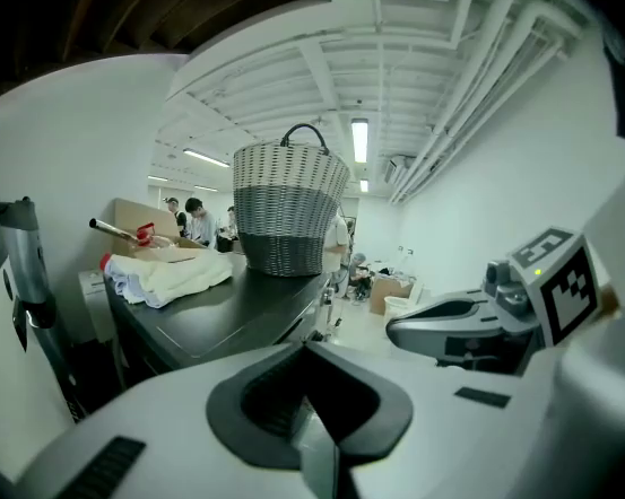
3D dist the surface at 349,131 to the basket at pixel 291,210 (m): 2.42
